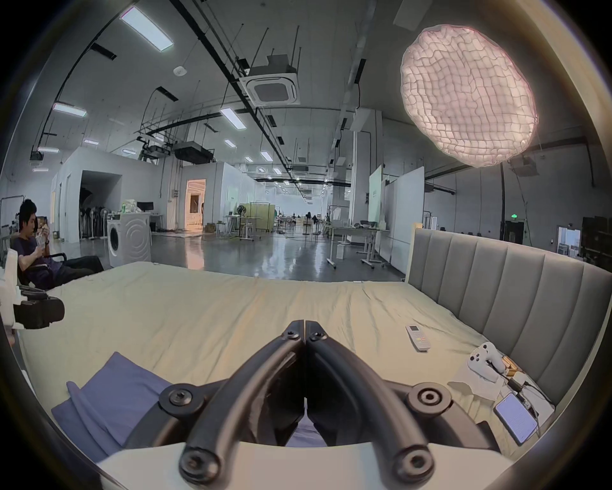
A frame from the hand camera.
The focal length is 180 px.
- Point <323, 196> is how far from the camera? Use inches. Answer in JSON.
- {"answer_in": 281.7}
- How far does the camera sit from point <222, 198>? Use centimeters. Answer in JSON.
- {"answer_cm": 648.5}
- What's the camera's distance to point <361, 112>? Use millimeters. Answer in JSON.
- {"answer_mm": 3351}
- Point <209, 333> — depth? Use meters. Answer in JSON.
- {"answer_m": 0.462}
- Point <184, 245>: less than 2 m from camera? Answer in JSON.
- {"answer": false}
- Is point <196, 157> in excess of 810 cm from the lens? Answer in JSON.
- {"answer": false}
